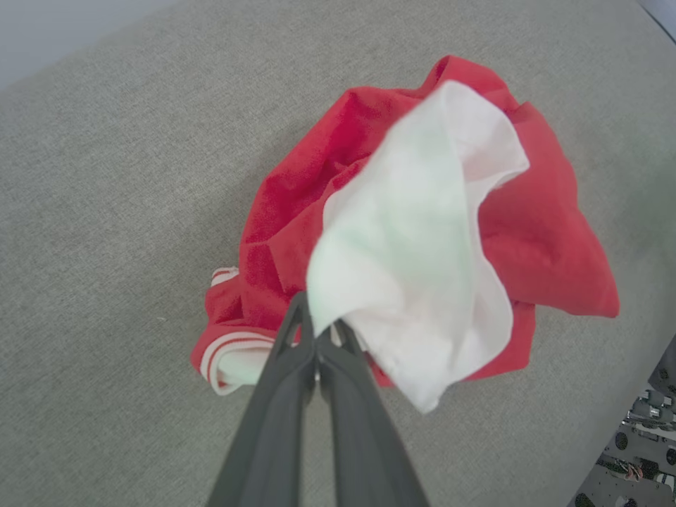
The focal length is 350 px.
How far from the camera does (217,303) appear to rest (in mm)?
189

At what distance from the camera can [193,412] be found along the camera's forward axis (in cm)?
18.9

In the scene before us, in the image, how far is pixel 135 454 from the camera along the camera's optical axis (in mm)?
179

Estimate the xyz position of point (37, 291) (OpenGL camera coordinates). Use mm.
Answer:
(-171, -22, -184)

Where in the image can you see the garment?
(421, 267)

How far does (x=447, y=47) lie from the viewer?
290 millimetres

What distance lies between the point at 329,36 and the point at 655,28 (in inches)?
16.88

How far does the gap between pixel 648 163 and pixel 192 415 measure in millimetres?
445

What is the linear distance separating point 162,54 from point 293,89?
10.0 centimetres

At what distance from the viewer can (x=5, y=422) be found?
0.17 m

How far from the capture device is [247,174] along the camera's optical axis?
22.4cm

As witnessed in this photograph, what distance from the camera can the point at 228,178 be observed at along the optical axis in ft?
0.72

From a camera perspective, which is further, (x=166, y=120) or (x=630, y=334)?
(x=630, y=334)

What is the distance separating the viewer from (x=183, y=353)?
0.19m

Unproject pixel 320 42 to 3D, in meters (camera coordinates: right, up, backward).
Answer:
(-0.014, 0.166, -0.264)

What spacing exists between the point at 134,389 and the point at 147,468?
0.04m

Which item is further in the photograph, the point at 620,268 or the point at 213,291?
the point at 620,268
